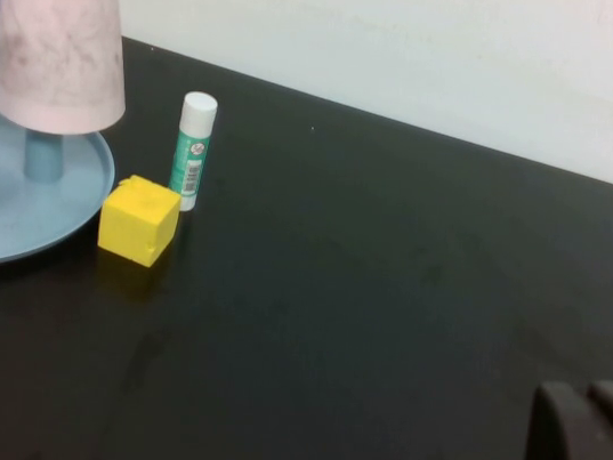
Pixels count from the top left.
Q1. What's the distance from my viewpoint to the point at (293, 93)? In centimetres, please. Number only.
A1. 54.9

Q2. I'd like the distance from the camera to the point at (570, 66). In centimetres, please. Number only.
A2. 53.1

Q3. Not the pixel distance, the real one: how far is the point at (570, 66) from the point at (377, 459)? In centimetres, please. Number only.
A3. 35.3

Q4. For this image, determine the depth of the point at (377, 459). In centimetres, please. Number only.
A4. 32.3

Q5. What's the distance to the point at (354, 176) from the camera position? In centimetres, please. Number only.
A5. 48.8

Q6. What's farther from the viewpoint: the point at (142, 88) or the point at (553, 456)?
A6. point at (142, 88)

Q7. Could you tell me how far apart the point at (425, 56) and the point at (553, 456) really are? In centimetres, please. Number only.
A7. 47.1

